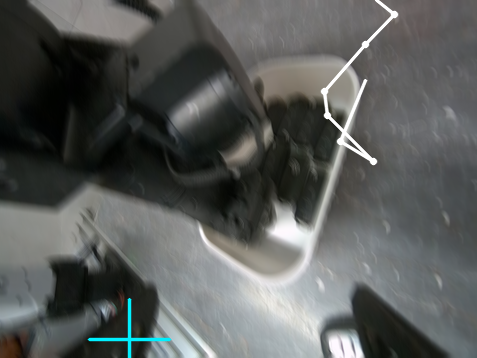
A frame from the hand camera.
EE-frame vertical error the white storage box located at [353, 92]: up: 7.0cm
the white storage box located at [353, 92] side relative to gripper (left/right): right
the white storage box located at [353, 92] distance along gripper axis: 15.8cm
